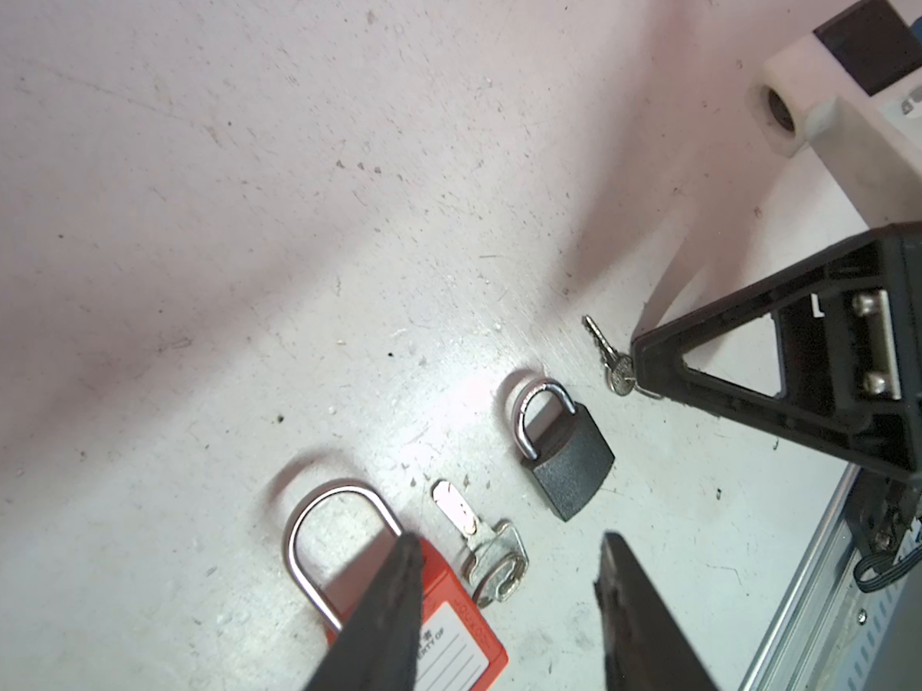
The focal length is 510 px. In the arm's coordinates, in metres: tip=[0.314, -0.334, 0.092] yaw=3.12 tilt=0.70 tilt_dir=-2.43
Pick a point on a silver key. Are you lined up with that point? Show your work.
Silver key: pixel (496, 565)
Where the gripper would land if it went straight down: (366, 444)
Gap right in the image: about 0.043 m
Gap up in the image: about -0.045 m
Image right, in the arm's axes = (cos(yaw), sin(yaw)) = (cos(3.12), sin(3.12)) = (-1.000, 0.022)
Image up, in the arm's axes = (-sin(yaw), cos(yaw)) = (-0.022, -1.000)
Move = gap right * image right + gap up * image up = 0.043 * (-1.000, 0.022) + (-0.045) * (-0.022, -1.000) = (-0.042, 0.046) m
Goal = tip + move = (0.314, -0.334) + (-0.042, 0.046) = (0.272, -0.288) m
Length of the move = sqrt((-0.042)^2 + 0.046^2) = 0.062 m
Lined up (within 0.02 m)? 0.062 >= 0.02, so no
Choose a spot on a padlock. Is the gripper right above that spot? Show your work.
Padlock: pixel (567, 460)
Where the gripper would land if it went straight down: (366, 444)
Gap right in the image: about 0.071 m
Gap up in the image: about -0.015 m
Image right, in the arm's axes = (cos(yaw), sin(yaw)) = (cos(3.12), sin(3.12)) = (-1.000, 0.022)
Image up, in the arm's axes = (-sin(yaw), cos(yaw)) = (-0.022, -1.000)
Move = gap right * image right + gap up * image up = 0.071 * (-1.000, 0.022) + (-0.015) * (-0.022, -1.000) = (-0.071, 0.017) m
Goal = tip + move = (0.314, -0.334) + (-0.071, 0.017) = (0.243, -0.317) m
Length of the move = sqrt((-0.071)^2 + 0.017^2) = 0.073 m
Lined up (within 0.02 m)? 0.073 >= 0.02, so no
